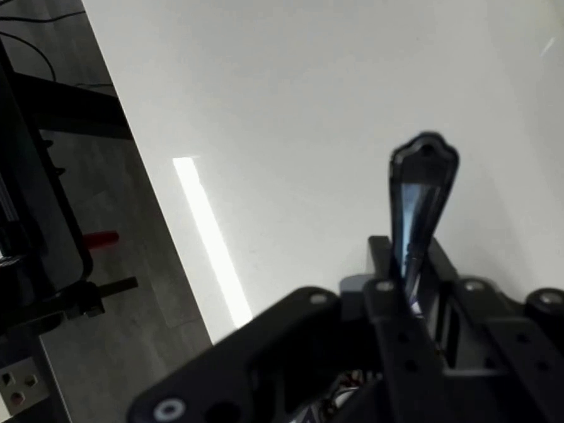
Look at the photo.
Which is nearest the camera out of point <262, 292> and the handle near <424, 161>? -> Should be the handle near <424, 161>.
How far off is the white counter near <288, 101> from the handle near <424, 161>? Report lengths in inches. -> Close to 7.6 inches.
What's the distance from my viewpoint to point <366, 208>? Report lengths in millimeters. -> 306 millimeters or so.
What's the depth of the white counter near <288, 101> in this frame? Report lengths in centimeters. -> It's roughly 32.0 centimeters from the lens.
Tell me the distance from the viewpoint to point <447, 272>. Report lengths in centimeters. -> Point <447, 272> sits about 13.7 centimeters away.
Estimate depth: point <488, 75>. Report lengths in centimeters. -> Point <488, 75> sits about 27.5 centimeters away.
